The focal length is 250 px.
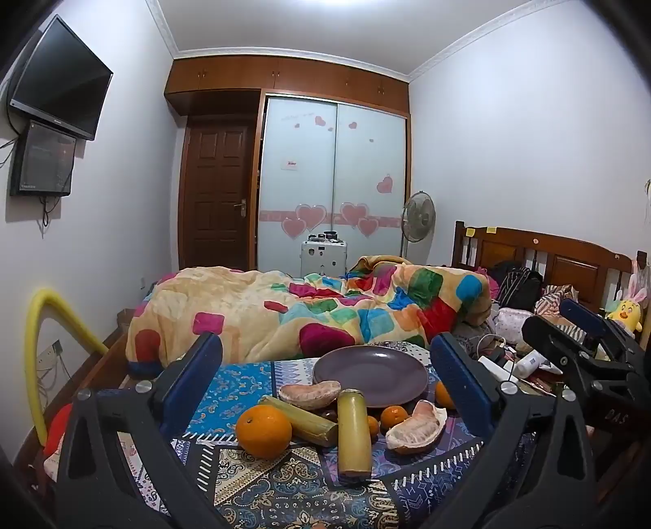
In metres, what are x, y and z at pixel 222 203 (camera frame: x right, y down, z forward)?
(-1.166, -0.664, 2.596)

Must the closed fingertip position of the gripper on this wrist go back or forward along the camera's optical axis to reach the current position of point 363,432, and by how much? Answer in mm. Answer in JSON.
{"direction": "forward", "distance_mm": 97}

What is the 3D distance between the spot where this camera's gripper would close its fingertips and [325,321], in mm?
617

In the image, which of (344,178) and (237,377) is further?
(344,178)

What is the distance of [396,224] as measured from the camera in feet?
8.094

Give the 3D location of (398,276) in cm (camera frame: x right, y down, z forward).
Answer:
(30.2, 6.0, 102.1)

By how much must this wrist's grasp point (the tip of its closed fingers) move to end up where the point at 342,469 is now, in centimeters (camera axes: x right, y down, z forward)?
(1.7, 17.6, 5.9)

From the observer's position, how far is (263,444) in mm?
205

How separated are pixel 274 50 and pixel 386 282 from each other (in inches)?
95.99

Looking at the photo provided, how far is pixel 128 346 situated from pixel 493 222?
2.010 metres

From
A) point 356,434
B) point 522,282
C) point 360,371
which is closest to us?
point 356,434

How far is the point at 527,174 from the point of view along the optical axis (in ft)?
3.567

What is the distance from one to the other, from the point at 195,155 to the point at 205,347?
3.018 m

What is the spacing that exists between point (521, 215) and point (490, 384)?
162.2cm

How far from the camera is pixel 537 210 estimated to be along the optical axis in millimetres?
1047

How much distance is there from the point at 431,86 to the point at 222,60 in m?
2.078

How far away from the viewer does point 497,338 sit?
0.891 m

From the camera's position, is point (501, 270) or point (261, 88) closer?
point (501, 270)

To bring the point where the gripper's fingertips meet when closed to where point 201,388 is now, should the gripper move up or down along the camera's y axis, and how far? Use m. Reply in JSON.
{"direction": "down", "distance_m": 0.019}

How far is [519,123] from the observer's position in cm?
104.7

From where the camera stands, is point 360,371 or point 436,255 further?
point 436,255

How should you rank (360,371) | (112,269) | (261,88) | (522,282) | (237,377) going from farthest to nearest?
(261,88), (112,269), (522,282), (360,371), (237,377)

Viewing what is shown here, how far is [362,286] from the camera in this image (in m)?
1.284

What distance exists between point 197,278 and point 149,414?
2.884 feet

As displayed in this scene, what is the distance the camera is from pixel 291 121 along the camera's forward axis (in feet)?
6.796

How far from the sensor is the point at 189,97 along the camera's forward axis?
1.832m

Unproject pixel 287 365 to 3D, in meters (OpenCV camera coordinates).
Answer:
(-0.073, 0.195, 0.442)
